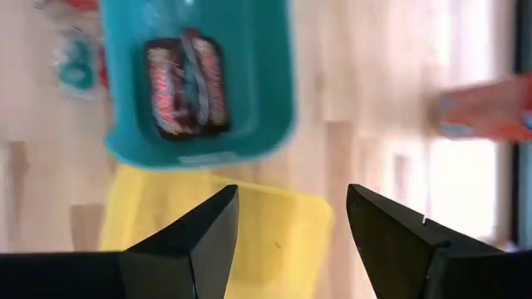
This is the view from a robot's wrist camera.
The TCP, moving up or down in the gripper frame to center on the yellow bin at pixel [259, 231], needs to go 133 mm down.
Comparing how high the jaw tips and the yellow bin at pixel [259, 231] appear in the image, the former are higher.
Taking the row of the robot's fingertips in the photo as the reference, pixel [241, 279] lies below it.
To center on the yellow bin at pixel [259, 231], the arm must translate left.
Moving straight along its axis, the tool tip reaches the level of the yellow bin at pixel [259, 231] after 151 mm.
